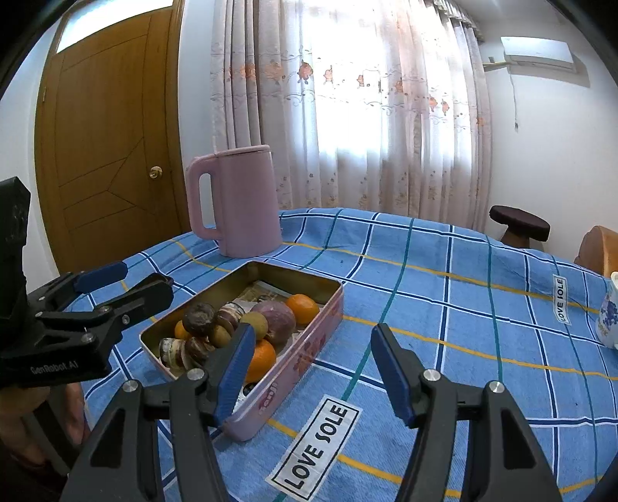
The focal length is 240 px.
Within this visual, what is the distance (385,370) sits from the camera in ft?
0.293

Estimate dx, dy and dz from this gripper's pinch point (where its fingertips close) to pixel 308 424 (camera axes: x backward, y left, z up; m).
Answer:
(-0.034, 0.003, -0.094)

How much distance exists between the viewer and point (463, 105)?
132.9cm

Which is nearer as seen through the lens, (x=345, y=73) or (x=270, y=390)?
(x=270, y=390)

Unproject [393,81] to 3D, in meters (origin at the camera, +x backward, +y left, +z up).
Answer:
(-1.021, -0.482, 1.087)

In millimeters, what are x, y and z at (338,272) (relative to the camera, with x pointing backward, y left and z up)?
(-386, -44, -11)

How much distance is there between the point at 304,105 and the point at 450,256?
97.3cm

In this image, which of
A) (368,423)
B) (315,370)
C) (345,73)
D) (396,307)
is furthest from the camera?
(345,73)

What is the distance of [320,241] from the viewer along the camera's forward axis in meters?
0.481

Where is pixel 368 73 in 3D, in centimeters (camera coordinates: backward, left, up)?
(-97.8, -32.0, 107.5)

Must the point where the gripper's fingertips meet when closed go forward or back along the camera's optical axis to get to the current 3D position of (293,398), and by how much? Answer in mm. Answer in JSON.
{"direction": "forward", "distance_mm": 59}

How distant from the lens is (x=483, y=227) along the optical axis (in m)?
1.947

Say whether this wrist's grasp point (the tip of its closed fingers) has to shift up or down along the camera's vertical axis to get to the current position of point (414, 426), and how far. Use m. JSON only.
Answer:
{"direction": "down", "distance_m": 0.017}

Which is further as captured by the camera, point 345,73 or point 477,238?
point 345,73

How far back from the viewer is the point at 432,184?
4.873 ft

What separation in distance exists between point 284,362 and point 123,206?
1.084 meters

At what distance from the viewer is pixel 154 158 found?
0.816 m

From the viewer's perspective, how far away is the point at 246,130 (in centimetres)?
85.6

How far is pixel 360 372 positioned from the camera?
0.687 feet

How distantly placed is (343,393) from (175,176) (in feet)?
3.614

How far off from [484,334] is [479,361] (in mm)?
48

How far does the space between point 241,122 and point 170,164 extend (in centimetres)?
37.9

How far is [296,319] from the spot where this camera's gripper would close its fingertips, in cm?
13.4

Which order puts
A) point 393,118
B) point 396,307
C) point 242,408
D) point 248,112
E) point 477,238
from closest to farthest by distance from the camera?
1. point 242,408
2. point 396,307
3. point 477,238
4. point 248,112
5. point 393,118

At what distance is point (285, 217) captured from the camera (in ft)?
1.833

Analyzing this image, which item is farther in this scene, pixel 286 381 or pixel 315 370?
pixel 315 370

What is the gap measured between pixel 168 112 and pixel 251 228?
0.880 meters
